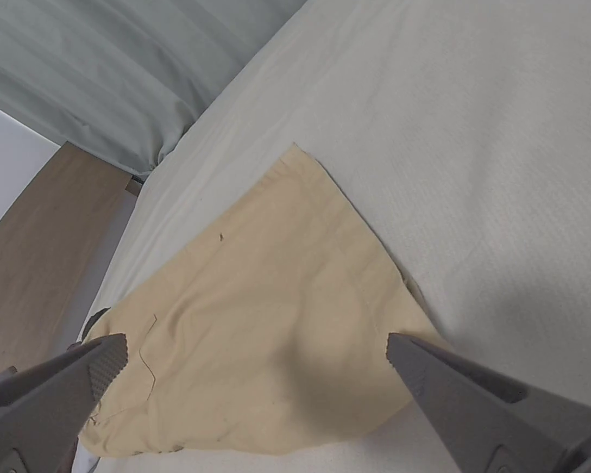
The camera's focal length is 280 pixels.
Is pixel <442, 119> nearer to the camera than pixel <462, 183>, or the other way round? pixel <462, 183>
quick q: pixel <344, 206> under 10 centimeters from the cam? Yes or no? no
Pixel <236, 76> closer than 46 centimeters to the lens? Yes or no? no
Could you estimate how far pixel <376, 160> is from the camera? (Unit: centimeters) 21.3 centimeters
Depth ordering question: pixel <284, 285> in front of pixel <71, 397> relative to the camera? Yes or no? no
